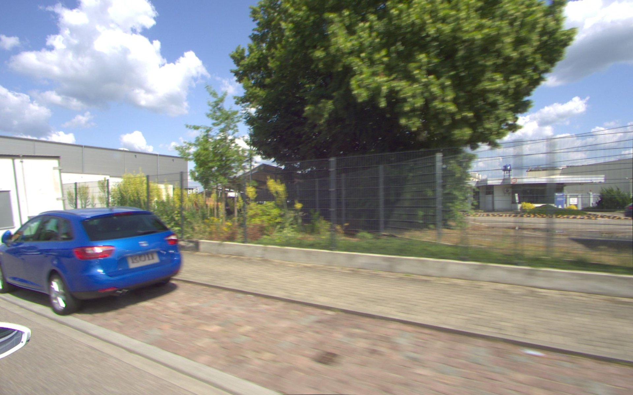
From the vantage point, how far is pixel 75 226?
182 inches

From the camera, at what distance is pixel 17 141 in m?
45.3

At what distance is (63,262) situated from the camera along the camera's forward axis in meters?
4.44

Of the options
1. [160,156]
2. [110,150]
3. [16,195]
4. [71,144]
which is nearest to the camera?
[16,195]

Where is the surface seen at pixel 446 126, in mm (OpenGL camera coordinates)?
(3600, 2055, -8954)

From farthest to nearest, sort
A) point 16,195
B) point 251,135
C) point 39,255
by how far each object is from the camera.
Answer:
point 251,135 > point 16,195 > point 39,255

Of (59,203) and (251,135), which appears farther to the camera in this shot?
(251,135)

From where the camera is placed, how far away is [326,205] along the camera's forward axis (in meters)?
16.4

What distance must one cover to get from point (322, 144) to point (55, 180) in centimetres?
1231

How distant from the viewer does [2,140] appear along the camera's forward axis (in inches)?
1733

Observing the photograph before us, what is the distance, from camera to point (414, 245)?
22.5 ft

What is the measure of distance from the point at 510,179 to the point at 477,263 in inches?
1448

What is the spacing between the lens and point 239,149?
42.9 ft

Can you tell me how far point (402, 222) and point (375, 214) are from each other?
1002mm

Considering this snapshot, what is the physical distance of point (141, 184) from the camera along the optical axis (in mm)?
12755

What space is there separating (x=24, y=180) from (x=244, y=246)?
5757 mm

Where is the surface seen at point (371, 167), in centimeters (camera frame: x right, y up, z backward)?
(214, 137, -1273)

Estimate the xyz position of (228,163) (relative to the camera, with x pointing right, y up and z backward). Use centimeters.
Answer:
(-340, 151, -1251)

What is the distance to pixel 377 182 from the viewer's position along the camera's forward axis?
11979 millimetres

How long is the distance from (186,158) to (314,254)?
7.38m

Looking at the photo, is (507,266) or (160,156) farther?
(160,156)

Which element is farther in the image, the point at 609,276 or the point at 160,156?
the point at 160,156

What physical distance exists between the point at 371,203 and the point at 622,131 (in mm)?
7227
